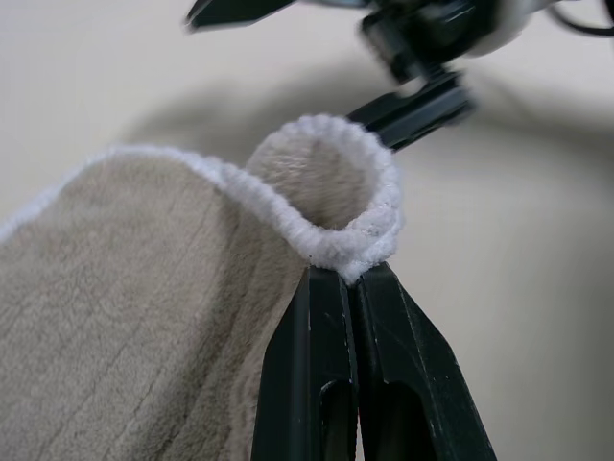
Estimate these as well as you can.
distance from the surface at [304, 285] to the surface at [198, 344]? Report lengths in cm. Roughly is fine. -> 4
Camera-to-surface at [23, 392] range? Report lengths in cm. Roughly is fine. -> 8
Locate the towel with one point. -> [135, 318]
